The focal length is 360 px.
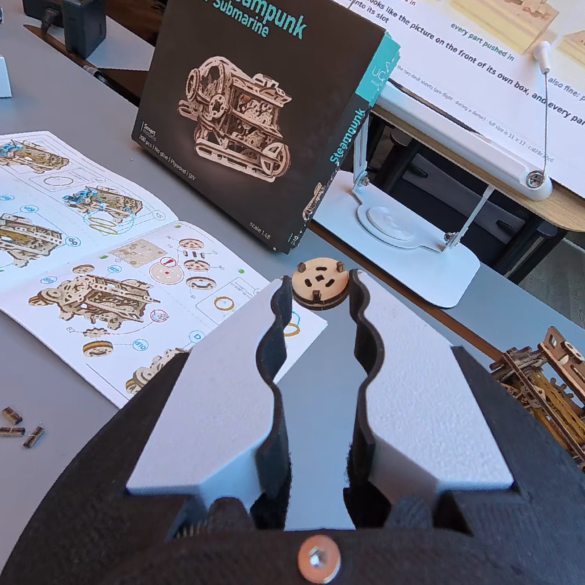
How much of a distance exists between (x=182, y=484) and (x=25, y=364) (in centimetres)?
17.1

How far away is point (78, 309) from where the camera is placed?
0.218 meters

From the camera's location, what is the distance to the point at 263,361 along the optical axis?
94 mm

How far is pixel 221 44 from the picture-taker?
29.9 centimetres

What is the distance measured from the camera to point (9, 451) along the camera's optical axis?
0.163 m

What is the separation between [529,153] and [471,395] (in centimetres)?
25.1

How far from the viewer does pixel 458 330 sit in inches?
12.87

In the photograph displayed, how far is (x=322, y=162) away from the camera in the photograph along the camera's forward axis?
27.3 centimetres

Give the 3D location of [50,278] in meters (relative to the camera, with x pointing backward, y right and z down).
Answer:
(-0.232, -0.143, -0.007)

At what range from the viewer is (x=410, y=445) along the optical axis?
2.62 inches

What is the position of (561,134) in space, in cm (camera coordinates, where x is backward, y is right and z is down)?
(-24.2, 19.1, -11.1)

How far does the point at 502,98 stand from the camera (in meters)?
0.257

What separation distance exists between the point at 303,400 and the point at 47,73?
458 mm

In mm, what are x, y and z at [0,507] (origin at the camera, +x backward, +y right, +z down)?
(-148, -113, 85)

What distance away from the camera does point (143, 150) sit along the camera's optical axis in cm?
38.1
